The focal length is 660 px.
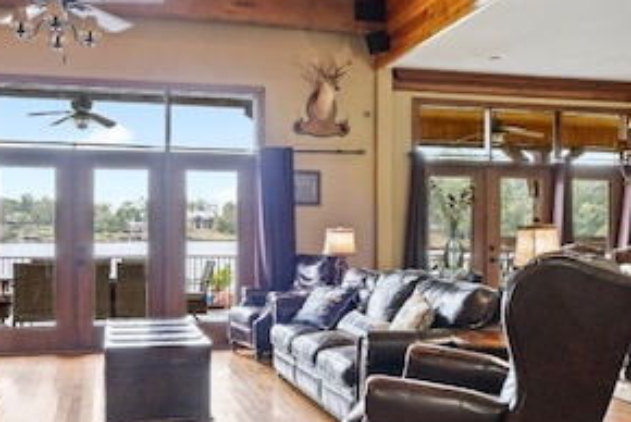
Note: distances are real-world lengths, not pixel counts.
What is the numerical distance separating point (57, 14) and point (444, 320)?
10.7 feet

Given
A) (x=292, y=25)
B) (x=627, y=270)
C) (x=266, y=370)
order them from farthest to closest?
(x=292, y=25)
(x=266, y=370)
(x=627, y=270)

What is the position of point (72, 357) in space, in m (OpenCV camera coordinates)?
(-2.43, 1.47, 6.28)

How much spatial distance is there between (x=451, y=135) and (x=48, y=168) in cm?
477

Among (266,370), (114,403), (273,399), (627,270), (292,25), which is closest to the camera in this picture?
(627,270)

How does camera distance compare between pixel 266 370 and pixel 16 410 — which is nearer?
pixel 16 410

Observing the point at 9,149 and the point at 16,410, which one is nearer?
the point at 16,410

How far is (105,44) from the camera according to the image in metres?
6.78

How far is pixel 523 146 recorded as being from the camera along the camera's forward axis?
868cm

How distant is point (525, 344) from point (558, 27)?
479 cm

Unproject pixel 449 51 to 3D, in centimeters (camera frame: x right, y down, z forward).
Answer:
(138, -168, 720)

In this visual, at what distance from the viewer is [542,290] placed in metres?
2.38

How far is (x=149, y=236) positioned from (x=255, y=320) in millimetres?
1615

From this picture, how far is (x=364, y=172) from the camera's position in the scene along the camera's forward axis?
776 centimetres

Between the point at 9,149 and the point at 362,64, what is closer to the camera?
the point at 9,149

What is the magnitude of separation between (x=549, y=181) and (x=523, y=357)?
6.76 metres

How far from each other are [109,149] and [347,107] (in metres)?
2.73

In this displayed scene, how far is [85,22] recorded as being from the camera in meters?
4.95

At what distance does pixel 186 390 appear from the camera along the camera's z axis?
3827 millimetres

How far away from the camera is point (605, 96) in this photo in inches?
348

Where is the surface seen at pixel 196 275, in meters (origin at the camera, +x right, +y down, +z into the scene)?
(-1.34, 0.72, 7.20)

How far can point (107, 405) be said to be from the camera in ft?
12.1

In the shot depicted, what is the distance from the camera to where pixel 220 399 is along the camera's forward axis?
15.8 feet
